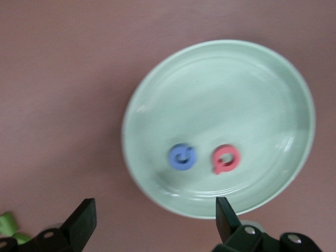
displacement to the red-pink letter at pixel (226, 159), fingertip origin, gripper axes
8cm right, 1cm up and 8cm forward from the fingertips.
What direction, left or right, puts the gripper in line with the blue letter at pixel (182, 156)?
Hmm, right.
Camera distance of the blue letter at pixel (182, 156)?
Somewhere near 23cm.
